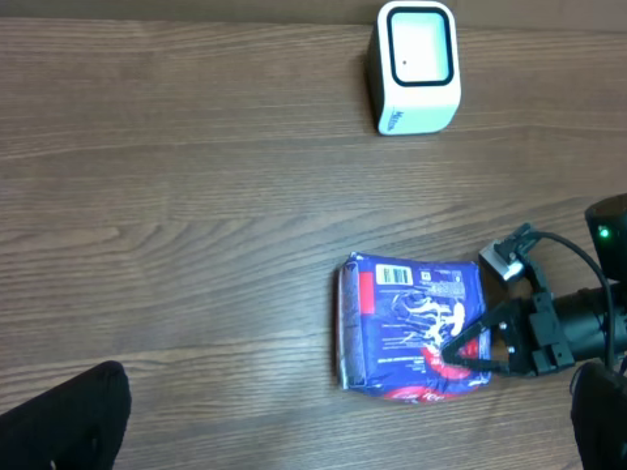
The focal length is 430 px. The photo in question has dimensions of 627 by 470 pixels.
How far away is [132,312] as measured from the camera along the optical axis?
40.8cm

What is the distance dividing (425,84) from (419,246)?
0.17 meters

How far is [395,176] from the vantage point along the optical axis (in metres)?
0.48

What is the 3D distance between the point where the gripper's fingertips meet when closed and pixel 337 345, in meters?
0.31

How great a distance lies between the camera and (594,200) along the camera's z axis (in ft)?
1.65

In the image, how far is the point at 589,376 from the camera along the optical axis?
80 mm

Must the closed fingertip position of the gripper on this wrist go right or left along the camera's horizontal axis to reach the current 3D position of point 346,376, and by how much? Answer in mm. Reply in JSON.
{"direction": "right", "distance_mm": 24}

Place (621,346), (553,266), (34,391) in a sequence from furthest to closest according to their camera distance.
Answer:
(553,266)
(34,391)
(621,346)

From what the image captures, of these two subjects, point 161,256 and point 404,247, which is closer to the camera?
point 161,256

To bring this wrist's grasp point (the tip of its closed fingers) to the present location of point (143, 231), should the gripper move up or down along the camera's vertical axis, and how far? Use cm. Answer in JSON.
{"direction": "up", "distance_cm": 3.7}

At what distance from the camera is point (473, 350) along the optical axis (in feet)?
1.23

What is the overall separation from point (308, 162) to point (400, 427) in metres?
0.29

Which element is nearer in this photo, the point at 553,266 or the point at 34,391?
the point at 34,391

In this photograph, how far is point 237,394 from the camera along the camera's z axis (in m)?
0.40

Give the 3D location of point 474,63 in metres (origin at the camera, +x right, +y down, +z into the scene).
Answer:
(0.213, -0.227, 0.545)

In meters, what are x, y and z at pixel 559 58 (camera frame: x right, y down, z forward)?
(0.345, -0.248, 0.566)

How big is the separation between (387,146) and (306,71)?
13.4cm

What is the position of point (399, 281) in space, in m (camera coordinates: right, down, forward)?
(0.079, 0.043, 0.388)

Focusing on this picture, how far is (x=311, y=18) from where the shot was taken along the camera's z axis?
527 mm

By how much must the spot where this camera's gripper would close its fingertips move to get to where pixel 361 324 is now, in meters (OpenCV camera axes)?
(0.036, 0.044, 0.275)

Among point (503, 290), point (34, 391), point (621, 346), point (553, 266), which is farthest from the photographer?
point (553, 266)

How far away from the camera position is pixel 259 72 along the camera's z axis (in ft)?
1.65

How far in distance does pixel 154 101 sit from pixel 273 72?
0.451 feet

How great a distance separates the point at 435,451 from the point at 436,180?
28.7 cm

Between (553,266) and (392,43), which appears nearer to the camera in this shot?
(392,43)

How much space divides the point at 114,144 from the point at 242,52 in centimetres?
18.0

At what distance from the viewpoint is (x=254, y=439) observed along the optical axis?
386 mm
